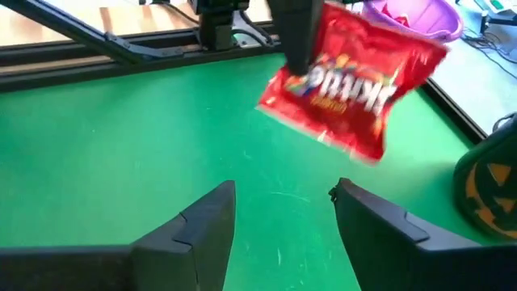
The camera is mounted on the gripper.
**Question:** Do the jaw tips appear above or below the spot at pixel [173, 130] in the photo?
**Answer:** In the photo, the jaw tips are below the spot at pixel [173, 130].

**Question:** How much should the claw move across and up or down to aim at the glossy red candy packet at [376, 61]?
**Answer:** Jog 0.049 metres to the right and 0.049 metres up.

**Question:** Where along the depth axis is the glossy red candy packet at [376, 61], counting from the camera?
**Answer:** Roughly 0.138 metres from the viewpoint.

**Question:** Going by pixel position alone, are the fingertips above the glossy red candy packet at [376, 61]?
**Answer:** No.

